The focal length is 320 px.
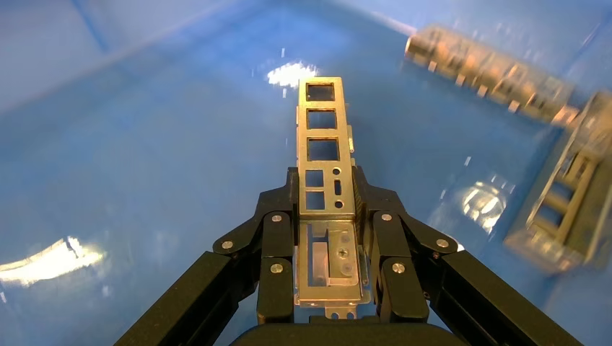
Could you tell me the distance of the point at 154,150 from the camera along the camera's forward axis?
0.203 m

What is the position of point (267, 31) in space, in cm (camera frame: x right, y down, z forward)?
(-3.4, -12.6, 27.1)

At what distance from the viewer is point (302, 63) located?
0.250m

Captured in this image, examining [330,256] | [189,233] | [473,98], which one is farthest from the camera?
[473,98]

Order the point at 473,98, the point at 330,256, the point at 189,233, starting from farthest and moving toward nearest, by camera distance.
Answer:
the point at 473,98 > the point at 189,233 > the point at 330,256

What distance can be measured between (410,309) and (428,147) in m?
0.146

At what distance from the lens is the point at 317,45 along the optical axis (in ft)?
0.862

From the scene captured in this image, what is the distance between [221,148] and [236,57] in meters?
0.091

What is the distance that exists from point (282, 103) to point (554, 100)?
7.30 inches

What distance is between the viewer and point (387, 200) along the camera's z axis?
133mm

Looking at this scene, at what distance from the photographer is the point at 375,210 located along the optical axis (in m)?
0.126

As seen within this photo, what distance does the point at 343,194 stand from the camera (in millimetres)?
152

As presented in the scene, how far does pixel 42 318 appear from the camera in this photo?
15.1 cm

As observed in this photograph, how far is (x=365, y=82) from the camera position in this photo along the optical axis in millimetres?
238

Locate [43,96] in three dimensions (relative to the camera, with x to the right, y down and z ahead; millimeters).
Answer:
(-189, -58, 223)

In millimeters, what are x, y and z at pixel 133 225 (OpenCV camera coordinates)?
(-98, 27, 176)

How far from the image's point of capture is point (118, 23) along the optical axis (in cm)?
25.7

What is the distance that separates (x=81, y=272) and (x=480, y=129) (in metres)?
0.257

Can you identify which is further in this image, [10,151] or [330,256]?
[10,151]

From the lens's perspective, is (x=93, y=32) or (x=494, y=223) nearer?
(x=494, y=223)

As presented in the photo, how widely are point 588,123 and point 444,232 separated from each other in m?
0.128

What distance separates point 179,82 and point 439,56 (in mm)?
199

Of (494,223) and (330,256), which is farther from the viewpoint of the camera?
(494,223)
